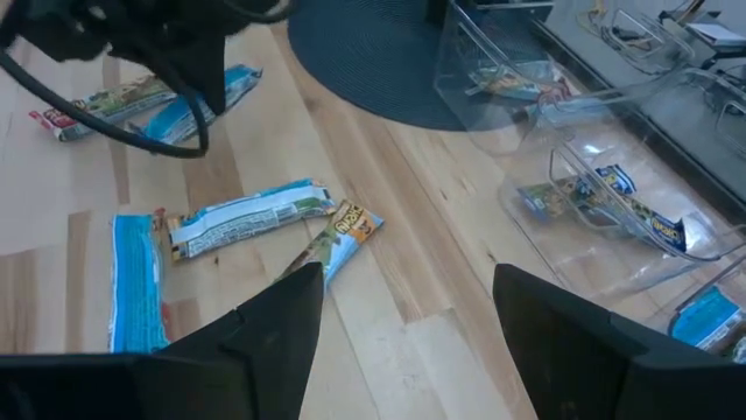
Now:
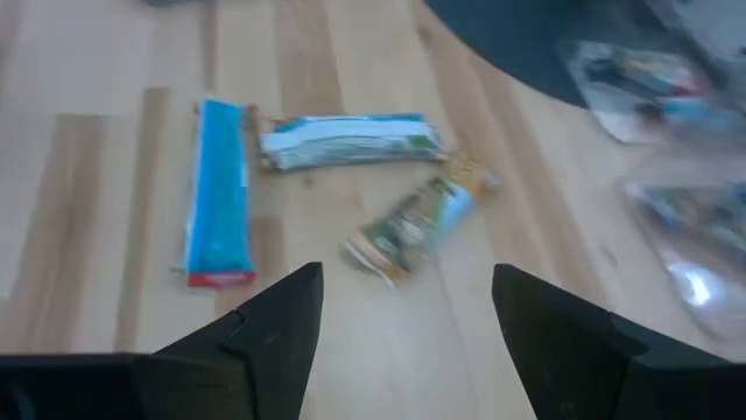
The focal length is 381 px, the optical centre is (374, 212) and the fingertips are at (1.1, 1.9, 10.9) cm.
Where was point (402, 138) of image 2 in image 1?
[293, 204]
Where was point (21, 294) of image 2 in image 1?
out of view
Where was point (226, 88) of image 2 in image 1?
[139, 199]
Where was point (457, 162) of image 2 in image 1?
[341, 213]
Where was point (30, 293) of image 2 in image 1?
out of view
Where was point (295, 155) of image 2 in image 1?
[200, 242]
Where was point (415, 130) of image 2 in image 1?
[304, 194]
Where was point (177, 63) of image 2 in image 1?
[95, 187]
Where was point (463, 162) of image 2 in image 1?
[346, 211]
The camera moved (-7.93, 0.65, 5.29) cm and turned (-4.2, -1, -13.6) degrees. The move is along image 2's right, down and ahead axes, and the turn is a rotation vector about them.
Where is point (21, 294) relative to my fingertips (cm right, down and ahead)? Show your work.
Match in image 1: out of view, so can't triangulate
Depth by eye ≈ 17.7 cm
Right of the camera ≈ -16.6 cm
Down from the camera ≈ 3.9 cm
From the fingertips = (right, down, depth) − fingertips = (-16.6, 3.9, 17.7) − (1.1, 1.9, 10.9) = (-17.7, 2.0, 6.8) cm
Between the fingers? no
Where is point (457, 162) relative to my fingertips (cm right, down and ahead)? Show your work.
Match in image 1: (341, 213)
Lens distortion: small
Without the rotation = (341, 213) rotated by (4.2, 1, 13.6) degrees = (352, 178)
Shift in x = 352 − 457 = -105 px
Pixels from centre = 352 − 374 = -22 px
Depth = (focal length × move right − pixels from centre × move ahead) / shift = (381 × (-7.93) − (-22) × 5.29) / (-105) = (-3021.33 − (-116.38)) / (-105) = -2904.95 / (-105) = 27.7 cm
Right of the camera = (x − centre x) × depth / focal length = (457 − 374) × 27.7 / 381 = 6.0 cm
Down from the camera = (y − centre y) × depth / focal length = (162 − 212) × 27.7 / 381 = -3.6 cm
From the fingertips = (right, down, depth) − fingertips = (6.0, -3.6, 27.7) − (1.1, 1.9, 10.9) = (4.9, -5.5, 16.8) cm
Between the fingers? no
